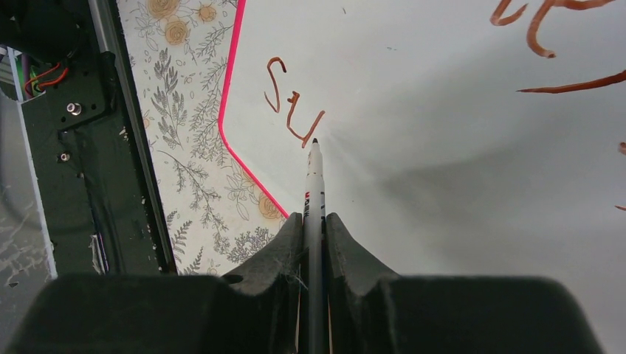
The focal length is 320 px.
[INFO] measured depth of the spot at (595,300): 0.137 m
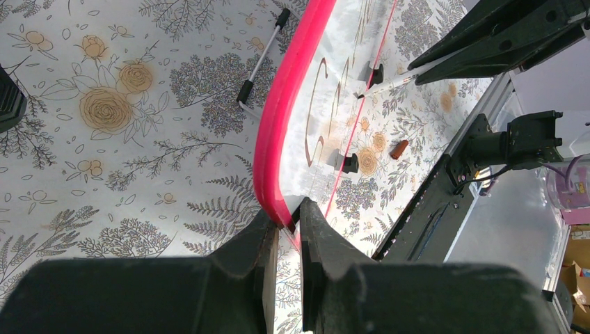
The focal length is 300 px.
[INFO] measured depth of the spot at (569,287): 1.546 m
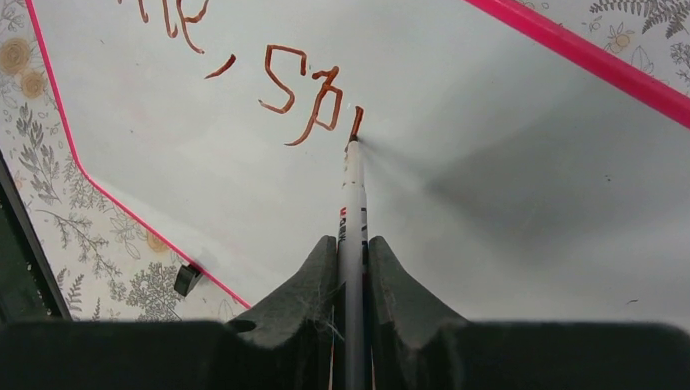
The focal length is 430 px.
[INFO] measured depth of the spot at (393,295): 0.092 m
